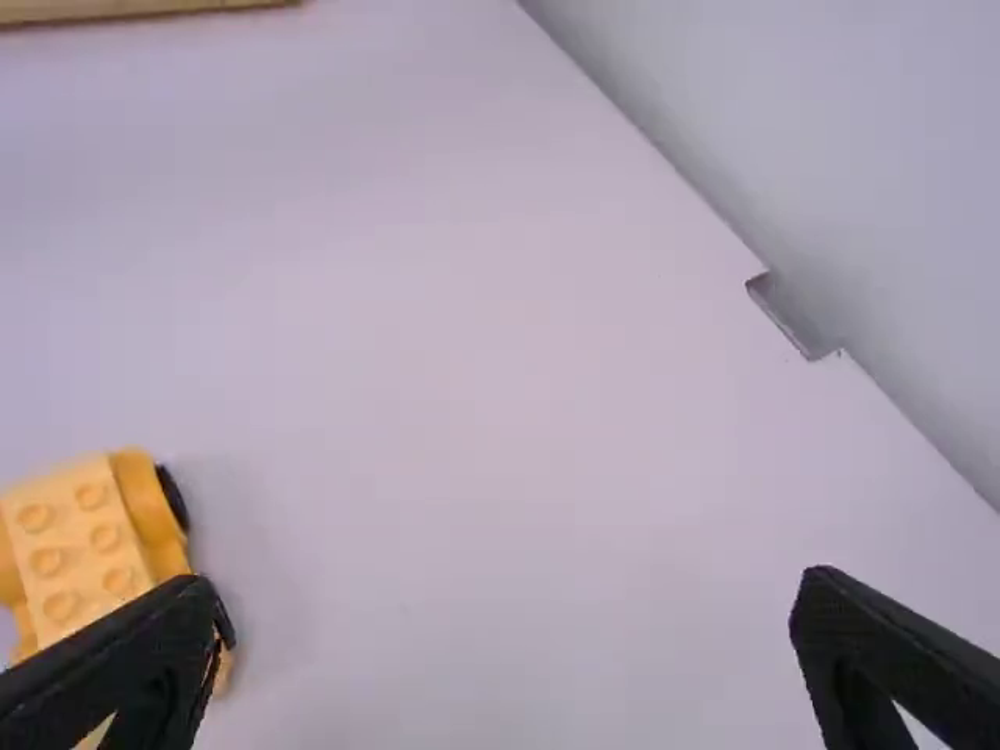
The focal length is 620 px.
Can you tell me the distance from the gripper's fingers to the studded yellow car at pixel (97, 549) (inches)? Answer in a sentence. It measures 6.6 inches.
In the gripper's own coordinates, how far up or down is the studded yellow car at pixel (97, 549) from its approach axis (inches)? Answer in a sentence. You'd move 2.4 inches down.
